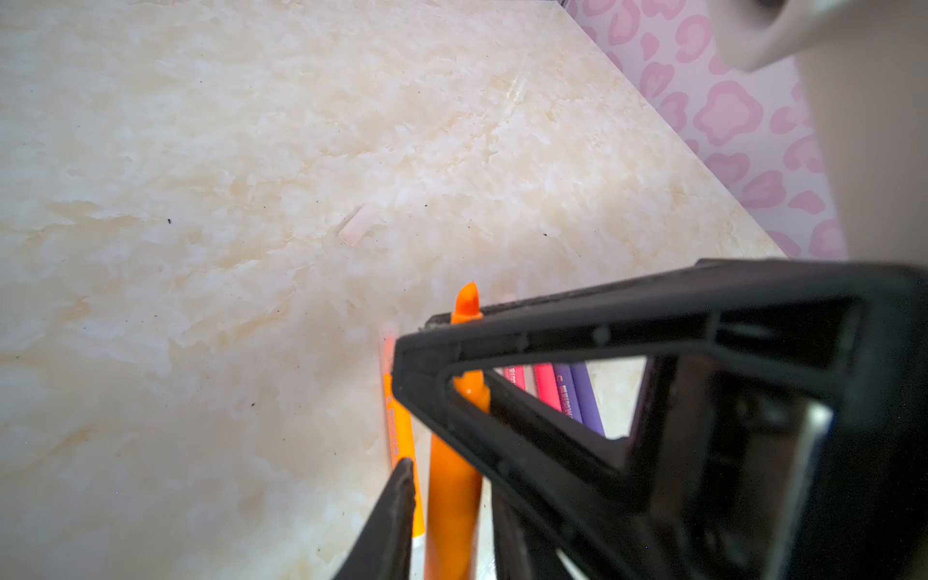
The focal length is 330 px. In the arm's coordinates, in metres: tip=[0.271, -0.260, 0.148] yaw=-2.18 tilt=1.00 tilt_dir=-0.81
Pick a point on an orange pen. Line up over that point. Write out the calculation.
Orange pen: pixel (446, 536)
Spot straight below the gripper: (449, 477)
Gap right in the image ≈ 0.001 m
Gap up in the image ≈ -0.014 m
Image right, in the arm's axes = (cos(yaw), sin(yaw)) = (cos(-2.18), sin(-2.18)) = (-0.572, -0.820)
Image up, in the arm's axes = (-sin(yaw), cos(yaw)) = (0.820, -0.572)
Move = gap right × image right + gap up × image up = 0.001 × (-0.572, -0.820) + (-0.014) × (0.820, -0.572) = (-0.012, 0.007) m
Target = tip + move = (0.271, -0.260) + (-0.012, 0.007) = (0.259, -0.253) m
Length of the move = √((-0.012)² + 0.007²) = 0.014 m
Lined up before the move (within 0.02 m)? 0.014 < 0.02, so yes
